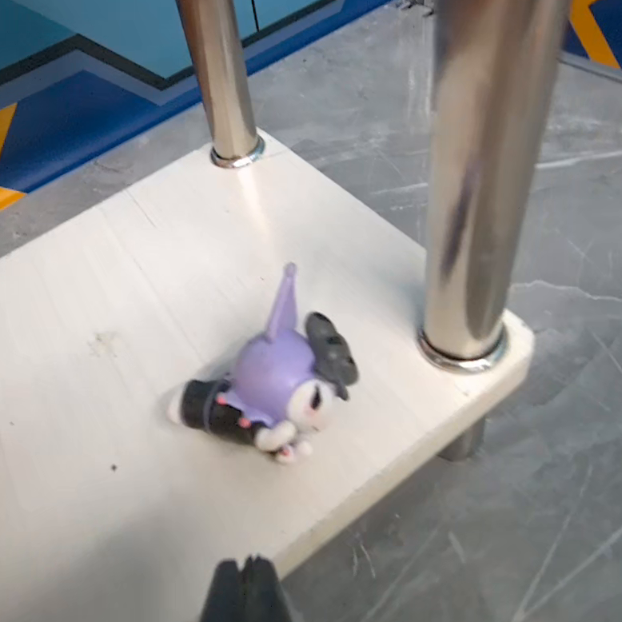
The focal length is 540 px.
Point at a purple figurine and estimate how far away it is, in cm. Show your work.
Pixel: (269, 403)
Endpoints: (241, 350), (326, 423)
Size in the image = √((326 − 241)² + (423 − 350)²) = 112 px
Physical size ≈ 3.3 cm
Depth = focal length × physical size ÷ size in the image = 540 × 3.3 ÷ 112 = 15.9 cm
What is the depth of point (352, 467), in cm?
17.1
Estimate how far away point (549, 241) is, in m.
0.30
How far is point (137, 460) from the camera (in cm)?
18.8
